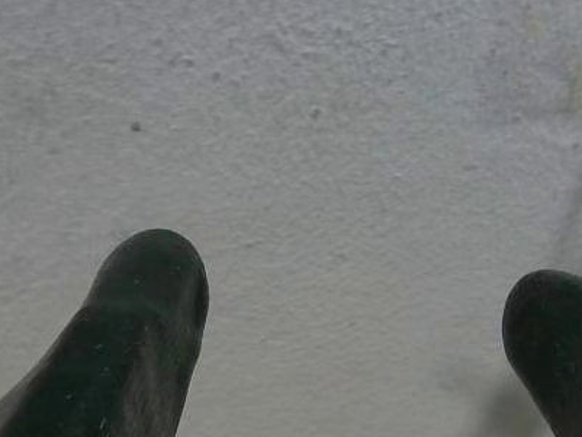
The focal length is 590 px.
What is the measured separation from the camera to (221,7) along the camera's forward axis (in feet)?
0.440

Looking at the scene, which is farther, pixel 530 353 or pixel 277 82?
pixel 277 82

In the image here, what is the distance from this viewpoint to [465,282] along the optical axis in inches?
8.47

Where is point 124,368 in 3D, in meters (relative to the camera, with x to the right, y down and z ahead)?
(-0.018, 0.016, 0.065)

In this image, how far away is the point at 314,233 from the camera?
180 mm

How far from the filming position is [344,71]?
5.95 inches

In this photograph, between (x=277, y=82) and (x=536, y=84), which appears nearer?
(x=277, y=82)

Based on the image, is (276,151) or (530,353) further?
(276,151)

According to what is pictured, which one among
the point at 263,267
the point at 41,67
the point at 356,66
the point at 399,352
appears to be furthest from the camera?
the point at 399,352

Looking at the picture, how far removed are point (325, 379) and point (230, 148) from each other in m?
0.109

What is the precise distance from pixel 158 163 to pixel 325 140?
44mm

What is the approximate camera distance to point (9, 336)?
0.566 ft

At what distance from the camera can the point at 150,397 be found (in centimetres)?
7.2

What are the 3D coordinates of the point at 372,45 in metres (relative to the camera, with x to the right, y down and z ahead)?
(0.020, -0.043, 0.149)

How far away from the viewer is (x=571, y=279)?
0.294 feet

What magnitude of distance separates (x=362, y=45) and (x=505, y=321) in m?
0.079

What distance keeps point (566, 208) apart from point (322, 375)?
10.8 cm

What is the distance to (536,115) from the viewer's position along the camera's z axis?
17.8 centimetres

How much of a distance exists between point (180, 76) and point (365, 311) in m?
0.108

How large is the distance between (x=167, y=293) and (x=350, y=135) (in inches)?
3.61

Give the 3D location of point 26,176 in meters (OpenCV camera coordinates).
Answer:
(-0.062, -0.010, 0.144)

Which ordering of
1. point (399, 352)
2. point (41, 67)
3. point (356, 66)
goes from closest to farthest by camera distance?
point (41, 67), point (356, 66), point (399, 352)

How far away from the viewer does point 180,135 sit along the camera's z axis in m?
0.149
